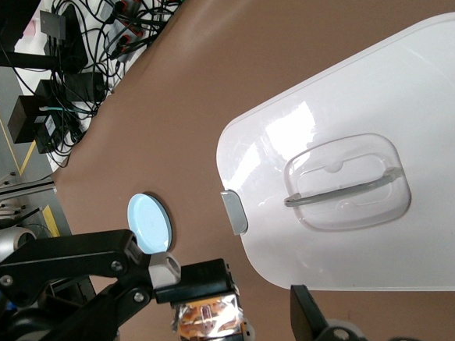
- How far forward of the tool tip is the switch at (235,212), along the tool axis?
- 25.5cm.
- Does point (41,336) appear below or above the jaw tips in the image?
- Below.
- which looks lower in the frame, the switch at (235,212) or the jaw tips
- The jaw tips.
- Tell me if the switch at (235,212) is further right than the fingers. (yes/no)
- Yes.
